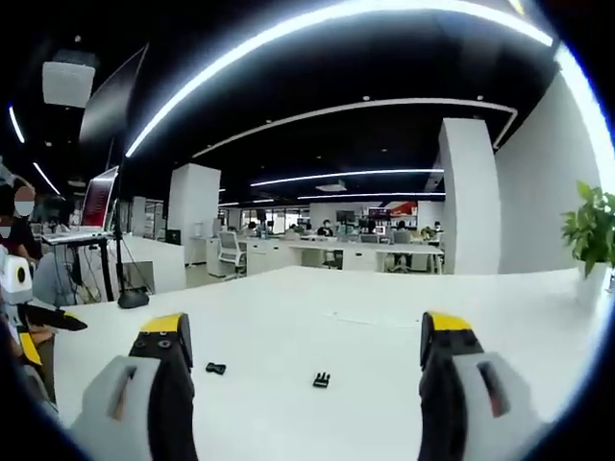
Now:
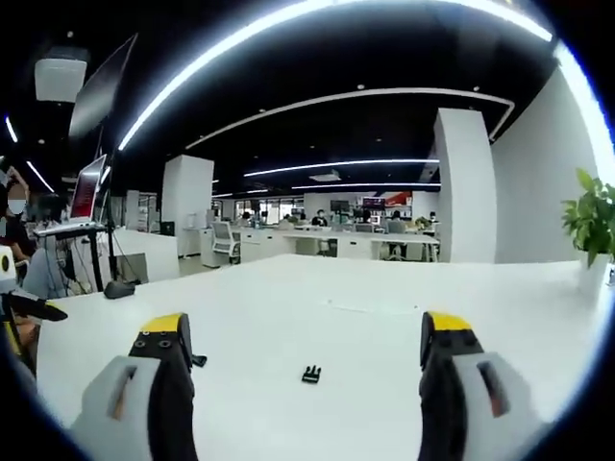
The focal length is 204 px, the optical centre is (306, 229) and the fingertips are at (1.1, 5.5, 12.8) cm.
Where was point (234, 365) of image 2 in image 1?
[248, 372]
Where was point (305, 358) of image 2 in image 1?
[312, 366]
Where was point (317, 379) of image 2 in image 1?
[327, 384]
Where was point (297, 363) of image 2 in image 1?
[305, 370]
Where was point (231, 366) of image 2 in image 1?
[241, 373]
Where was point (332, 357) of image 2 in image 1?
[339, 365]
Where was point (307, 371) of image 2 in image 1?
[318, 377]
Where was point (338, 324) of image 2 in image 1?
[344, 335]
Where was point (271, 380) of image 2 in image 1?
[283, 386]
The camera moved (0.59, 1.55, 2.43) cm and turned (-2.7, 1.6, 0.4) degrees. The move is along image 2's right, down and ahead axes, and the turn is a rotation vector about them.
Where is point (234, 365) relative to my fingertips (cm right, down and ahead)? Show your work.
In image 1: (248, 372)
Lens distortion: too large to triangulate
Depth ≈ 21.2 cm
Right of the camera ≈ -9.5 cm
Down from the camera ≈ 17.9 cm
Offset = (right, down, depth) - fingertips = (-9.5, 17.9, 21.2) - (1.1, 5.5, 12.8) = (-10.6, 12.4, 8.4) cm
Between the fingers? no
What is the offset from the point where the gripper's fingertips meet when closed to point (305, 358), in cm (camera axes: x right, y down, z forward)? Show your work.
In image 1: (312, 366)
Lens distortion: too large to triangulate
Depth ≈ 24.0 cm
Right of the camera ≈ -0.3 cm
Down from the camera ≈ 17.8 cm
Offset = (right, down, depth) - fingertips = (-0.3, 17.8, 24.0) - (1.1, 5.5, 12.8) = (-1.4, 12.3, 11.2) cm
Between the fingers? no
